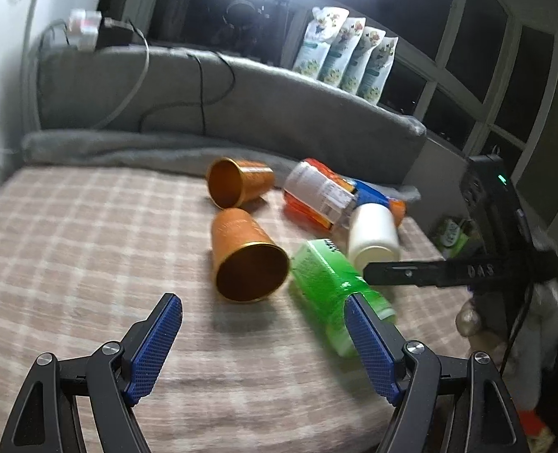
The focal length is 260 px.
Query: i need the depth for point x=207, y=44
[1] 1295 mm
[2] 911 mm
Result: 2
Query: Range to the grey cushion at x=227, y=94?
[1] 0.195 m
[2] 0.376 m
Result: 2
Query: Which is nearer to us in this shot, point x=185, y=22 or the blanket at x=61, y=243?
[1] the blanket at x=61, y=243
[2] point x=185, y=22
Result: 1
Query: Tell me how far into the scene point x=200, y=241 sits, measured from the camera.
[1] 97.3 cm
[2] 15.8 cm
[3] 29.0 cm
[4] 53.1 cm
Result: 3
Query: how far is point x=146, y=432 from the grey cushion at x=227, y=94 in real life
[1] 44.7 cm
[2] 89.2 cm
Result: 1
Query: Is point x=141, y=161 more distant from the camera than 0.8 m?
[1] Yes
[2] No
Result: 2
